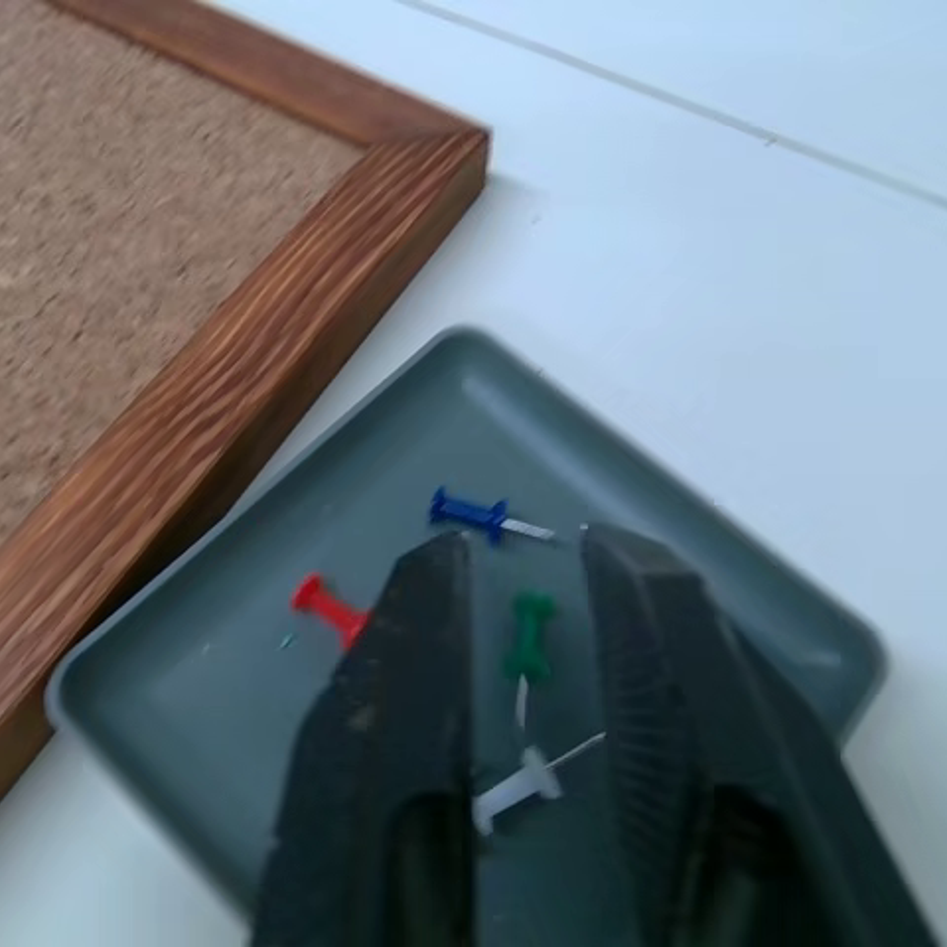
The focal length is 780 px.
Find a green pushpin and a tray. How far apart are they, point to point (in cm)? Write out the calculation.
Green pushpin: pixel (525, 636), depth ≈ 12.4 cm
Tray: pixel (719, 535), depth ≈ 13.1 cm
Difference across the image ≈ 3.7 cm
Depth difference = 13.1 - 12.4 = 0.7 cm
Total distance = √(difference across the image² + depth difference²) = √(3.7² + 0.7²) = 3.8 cm
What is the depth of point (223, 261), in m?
0.147
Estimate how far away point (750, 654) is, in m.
0.072
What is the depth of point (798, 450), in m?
0.147
